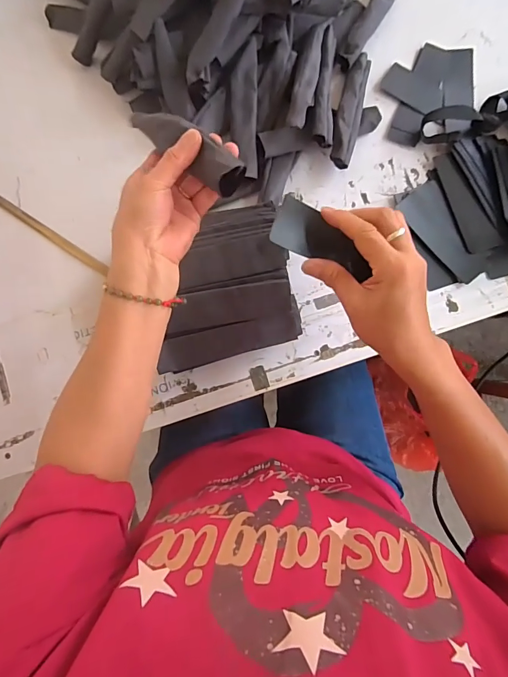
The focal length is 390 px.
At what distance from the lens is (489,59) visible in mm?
603

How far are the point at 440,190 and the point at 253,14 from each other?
1.156 feet

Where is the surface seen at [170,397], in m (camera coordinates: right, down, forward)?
(-0.117, 0.083, 0.550)

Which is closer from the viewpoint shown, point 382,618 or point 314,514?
point 382,618

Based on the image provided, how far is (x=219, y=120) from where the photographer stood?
22.08 inches

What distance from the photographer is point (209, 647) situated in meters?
0.221

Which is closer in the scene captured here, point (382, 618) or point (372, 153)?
point (382, 618)

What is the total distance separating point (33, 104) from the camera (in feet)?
2.067

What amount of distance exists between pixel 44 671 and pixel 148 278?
266mm

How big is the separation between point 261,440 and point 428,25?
0.691 metres

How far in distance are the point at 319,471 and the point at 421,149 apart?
0.489 m

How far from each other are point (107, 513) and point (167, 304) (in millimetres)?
180

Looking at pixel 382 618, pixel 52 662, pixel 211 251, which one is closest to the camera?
pixel 52 662

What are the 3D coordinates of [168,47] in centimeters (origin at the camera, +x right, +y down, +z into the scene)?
(-11.4, -38.6, 51.8)

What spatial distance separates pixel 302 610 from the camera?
0.788 feet

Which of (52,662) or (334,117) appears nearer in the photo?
(52,662)

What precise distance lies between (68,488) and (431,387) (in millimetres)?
310

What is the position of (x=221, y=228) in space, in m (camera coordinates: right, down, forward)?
(-0.040, -0.137, 0.488)

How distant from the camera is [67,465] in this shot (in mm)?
332

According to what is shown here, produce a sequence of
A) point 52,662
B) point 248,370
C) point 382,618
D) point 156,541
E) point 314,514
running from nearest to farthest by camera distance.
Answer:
point 52,662
point 382,618
point 156,541
point 314,514
point 248,370

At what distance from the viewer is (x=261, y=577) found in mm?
261

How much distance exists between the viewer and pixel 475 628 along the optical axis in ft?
0.832

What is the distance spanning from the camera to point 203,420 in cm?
61.4
